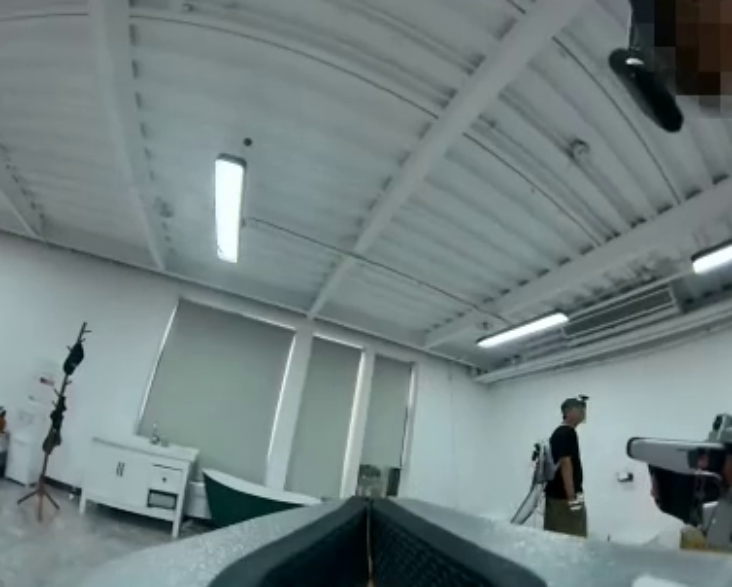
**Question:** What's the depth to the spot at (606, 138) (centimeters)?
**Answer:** ~150.2 centimeters

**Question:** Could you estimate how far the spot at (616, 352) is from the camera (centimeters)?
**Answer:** ~305.2 centimeters

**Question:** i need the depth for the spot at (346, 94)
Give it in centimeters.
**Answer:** ~165.2 centimeters

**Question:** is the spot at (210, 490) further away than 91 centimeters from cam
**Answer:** yep

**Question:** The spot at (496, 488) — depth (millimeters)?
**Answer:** ~3824 millimeters

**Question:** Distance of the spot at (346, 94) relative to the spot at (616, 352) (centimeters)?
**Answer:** ~406.9 centimeters

